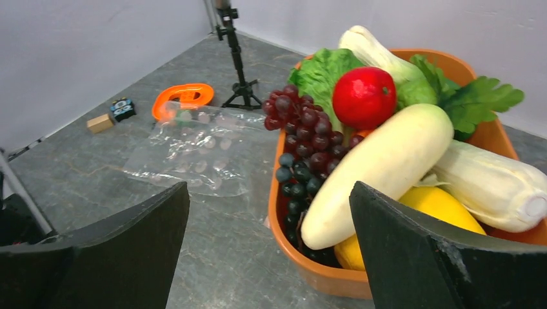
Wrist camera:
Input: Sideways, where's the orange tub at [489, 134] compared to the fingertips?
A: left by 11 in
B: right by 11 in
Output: B
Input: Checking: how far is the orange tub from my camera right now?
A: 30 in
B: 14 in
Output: B
